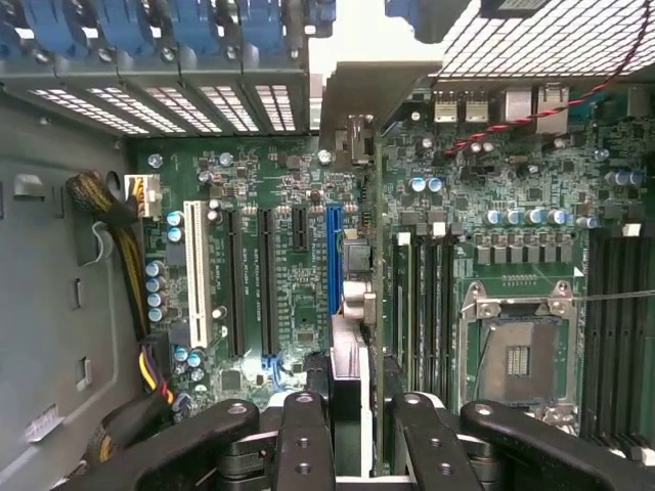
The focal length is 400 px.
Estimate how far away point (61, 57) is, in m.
0.129
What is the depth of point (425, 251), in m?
0.244
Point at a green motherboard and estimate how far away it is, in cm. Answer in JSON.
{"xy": [275, 185], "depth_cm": 24.2}
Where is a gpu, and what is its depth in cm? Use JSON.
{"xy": [348, 368], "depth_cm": 12.4}
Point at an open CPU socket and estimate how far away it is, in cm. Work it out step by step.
Position in the image: (516, 359)
Edge pixels: (460, 351), (576, 351)
Span in pixels = 576 − 460 = 116 px
Actual span ≈ 7.6 cm
Depth = focal length × actual span / span in pixels = 400 × 7.6 / 116 = 26.2 cm
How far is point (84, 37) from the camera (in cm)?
12.4
